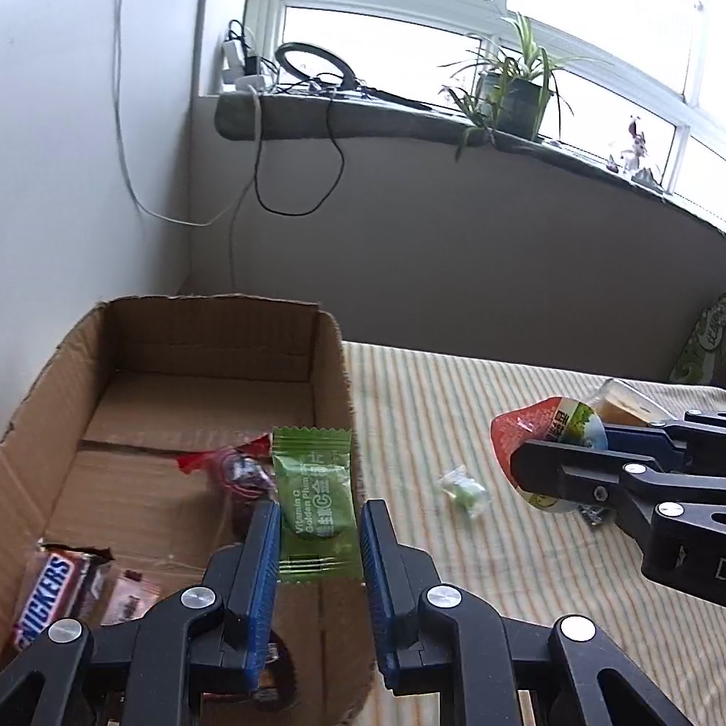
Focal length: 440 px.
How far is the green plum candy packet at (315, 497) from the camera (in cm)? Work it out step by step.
Actual size ~ 4.5 cm
Edges: (310, 427), (321, 577)
Size in the image = sqrt((321 - 310)**2 + (577 - 427)**2) = 150 px
Distance = focal length * actual size / size in the image = 440 * 4.5 / 150 = 13.2 cm
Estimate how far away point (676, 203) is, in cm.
61.8
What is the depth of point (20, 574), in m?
0.175
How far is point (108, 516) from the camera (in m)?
0.220
